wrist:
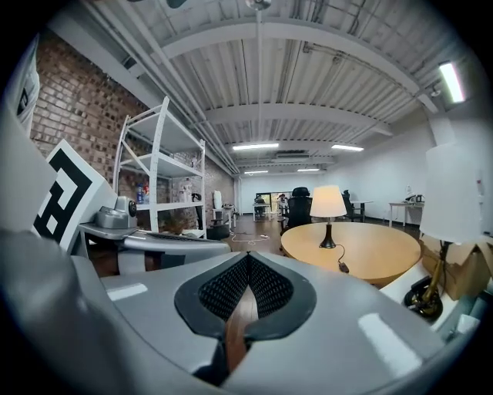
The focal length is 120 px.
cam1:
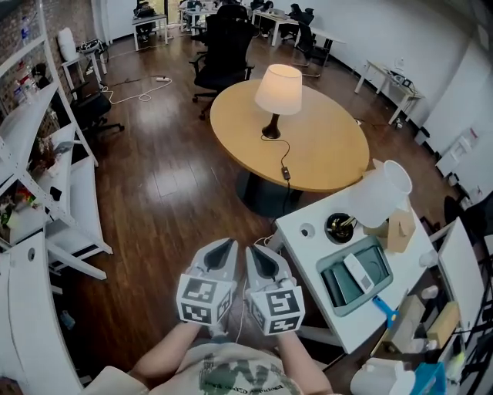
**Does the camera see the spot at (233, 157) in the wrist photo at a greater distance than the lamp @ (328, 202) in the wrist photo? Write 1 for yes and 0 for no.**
1

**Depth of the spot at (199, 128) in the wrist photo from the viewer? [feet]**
7.4

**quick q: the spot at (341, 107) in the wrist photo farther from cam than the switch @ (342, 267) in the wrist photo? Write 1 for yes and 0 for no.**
1

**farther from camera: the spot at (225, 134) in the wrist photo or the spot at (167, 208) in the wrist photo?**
spot at (225, 134) in the wrist photo

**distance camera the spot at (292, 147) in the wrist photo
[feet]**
12.4

